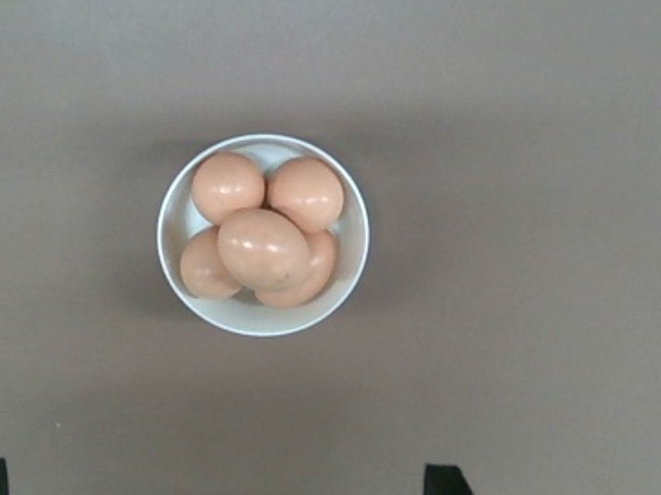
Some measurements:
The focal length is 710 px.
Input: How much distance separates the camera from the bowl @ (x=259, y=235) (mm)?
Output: From the lens, the bowl @ (x=259, y=235) is about 365 mm away.
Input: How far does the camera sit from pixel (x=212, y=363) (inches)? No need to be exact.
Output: From where the picture was taken, pixel (x=212, y=363) is about 18 in away.
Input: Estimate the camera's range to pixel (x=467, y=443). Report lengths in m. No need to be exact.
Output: From the lens, pixel (x=467, y=443) is about 0.51 m away.
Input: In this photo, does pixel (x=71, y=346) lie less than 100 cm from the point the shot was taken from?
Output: yep
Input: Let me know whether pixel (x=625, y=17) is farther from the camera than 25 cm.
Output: yep
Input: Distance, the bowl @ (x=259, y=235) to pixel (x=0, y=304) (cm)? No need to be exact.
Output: The segment joining the bowl @ (x=259, y=235) and pixel (x=0, y=304) has a length of 19 cm.
